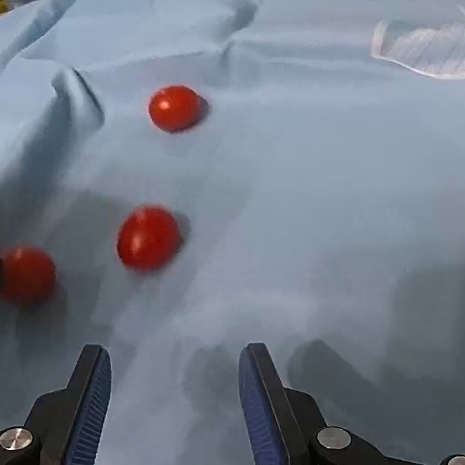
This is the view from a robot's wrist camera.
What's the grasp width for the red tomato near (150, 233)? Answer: Approximately 2.9 centimetres
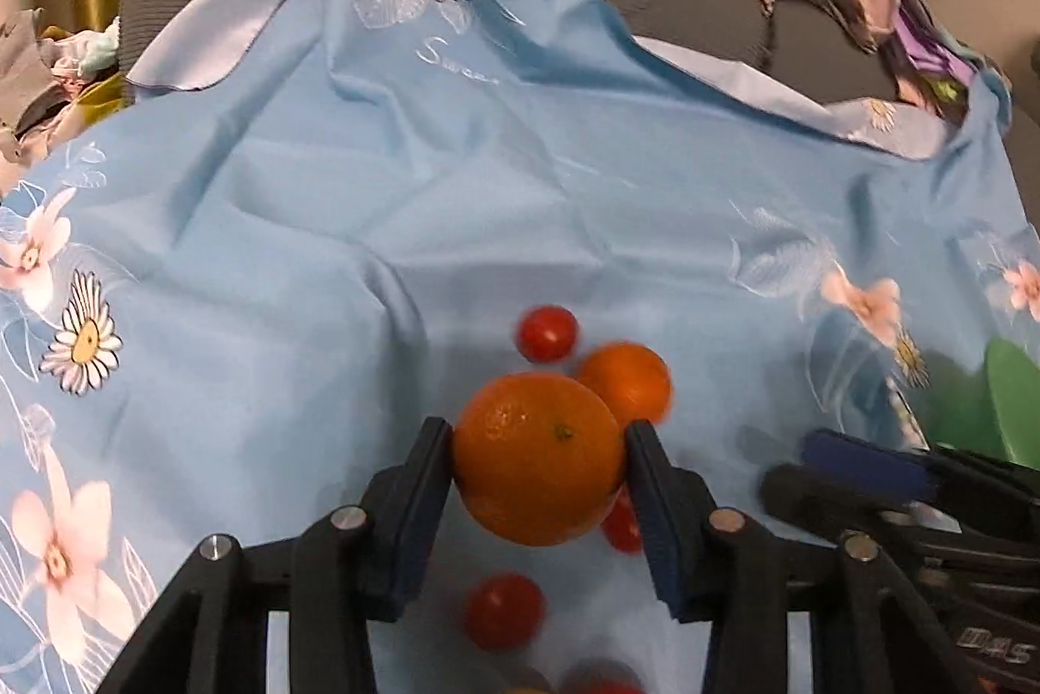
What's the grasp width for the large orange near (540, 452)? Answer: Approximately 4.1 centimetres
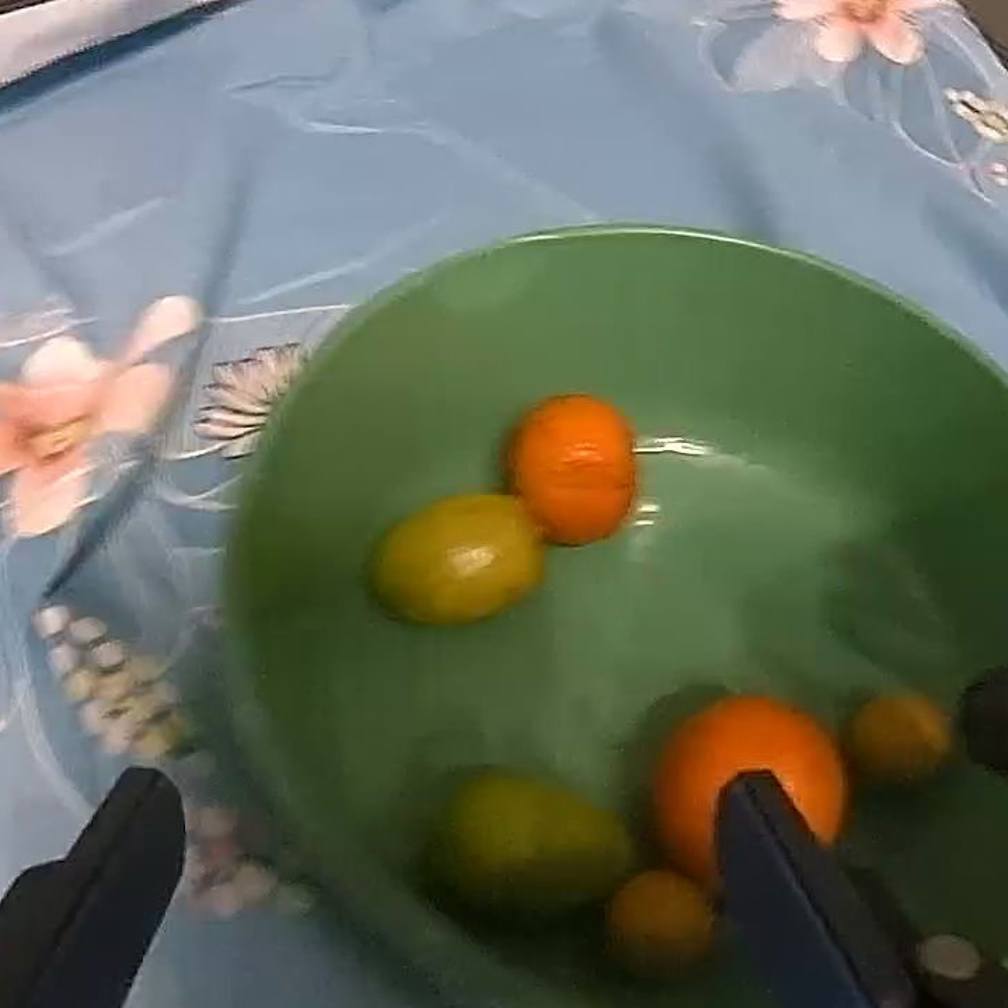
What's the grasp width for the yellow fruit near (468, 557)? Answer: Approximately 4.4 centimetres
